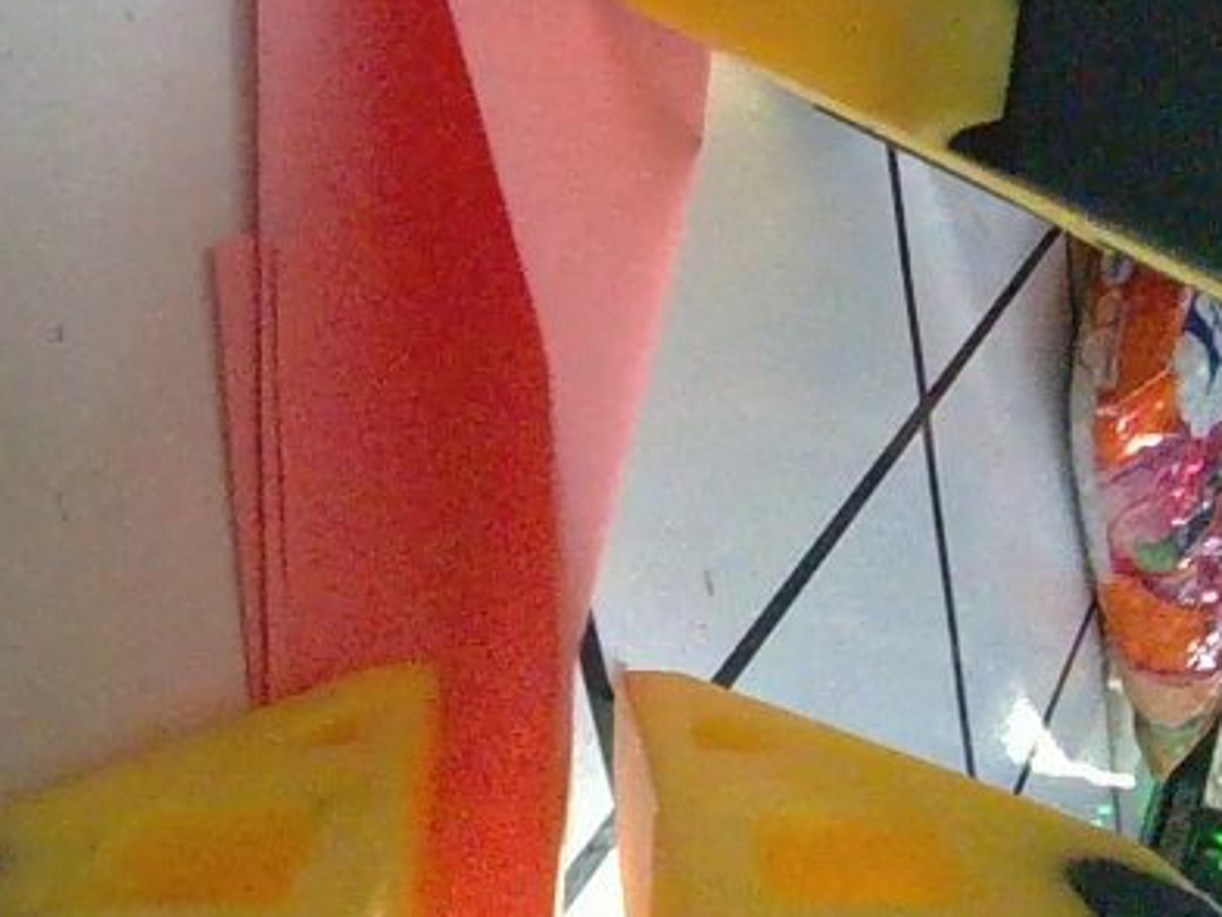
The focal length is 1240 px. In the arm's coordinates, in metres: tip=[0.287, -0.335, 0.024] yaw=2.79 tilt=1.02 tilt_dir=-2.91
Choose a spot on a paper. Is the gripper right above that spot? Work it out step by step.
Paper: at (453, 307)
Where the gripper would land: (367, 689)
Offset right in the picture ≈ 0.008 m
Offset up in the picture ≈ 0.033 m
Picture right, in the arm's axes = (cos(yaw), sin(yaw)) = (cos(2.79), sin(2.79)) = (-0.939, 0.344)
Picture up, in the arm's axes = (-sin(yaw), cos(yaw)) = (-0.344, -0.939)
Move = offset right × picture right + offset up × picture up = 0.008 × (-0.939, 0.344) + 0.033 × (-0.344, -0.939) = (-0.019, -0.028) m
Target = tip + move = (0.287, -0.335) + (-0.019, -0.028) = (0.268, -0.363) m
Distance to move = √((-0.019)² + (-0.028)²) = 0.034 m
Lined up (within 0.02 m)? 0.034 ≥ 0.02, so no
